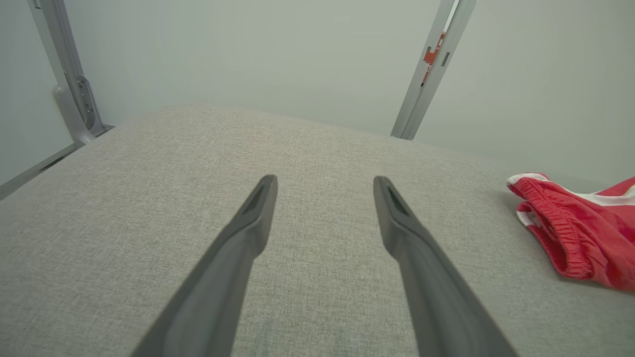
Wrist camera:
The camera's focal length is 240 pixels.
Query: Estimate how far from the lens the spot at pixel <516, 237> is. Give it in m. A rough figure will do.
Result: approximately 0.26 metres
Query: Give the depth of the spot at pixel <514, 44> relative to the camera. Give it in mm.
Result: approximately 588 millimetres
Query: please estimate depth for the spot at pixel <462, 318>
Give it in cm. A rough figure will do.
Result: approximately 5 centimetres
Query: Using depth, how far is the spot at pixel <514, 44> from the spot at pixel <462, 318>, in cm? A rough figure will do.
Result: approximately 79 centimetres
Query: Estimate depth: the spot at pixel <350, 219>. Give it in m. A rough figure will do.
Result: approximately 0.24 metres
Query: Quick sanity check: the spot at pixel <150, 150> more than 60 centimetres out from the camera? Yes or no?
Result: no
